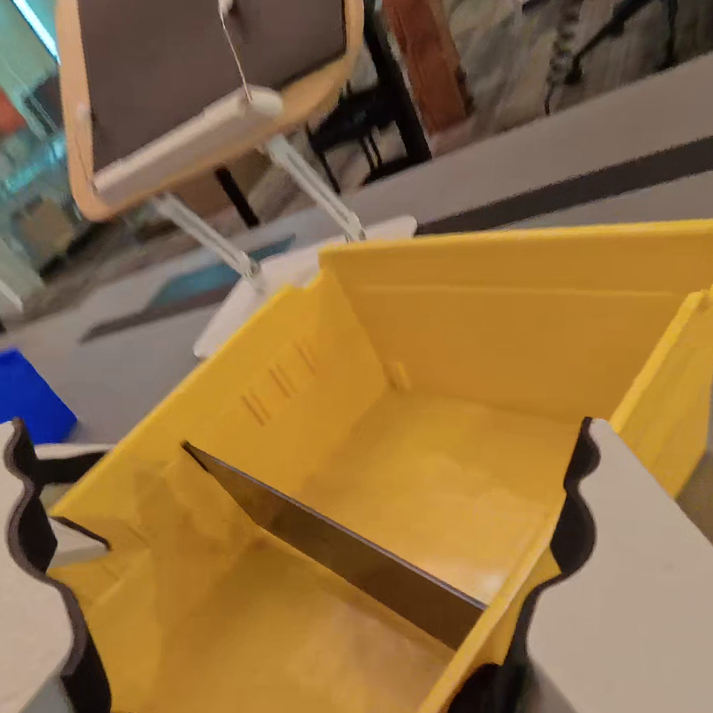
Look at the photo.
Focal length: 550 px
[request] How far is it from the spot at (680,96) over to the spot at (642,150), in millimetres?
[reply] ~74 mm
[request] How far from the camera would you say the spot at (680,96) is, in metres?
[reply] ~0.50 m
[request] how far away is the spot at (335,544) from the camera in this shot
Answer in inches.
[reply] ~9 in
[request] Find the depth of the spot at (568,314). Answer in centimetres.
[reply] ~25 cm
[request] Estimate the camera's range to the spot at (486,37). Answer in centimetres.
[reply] ~377 cm
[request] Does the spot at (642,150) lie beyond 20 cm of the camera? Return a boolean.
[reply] true
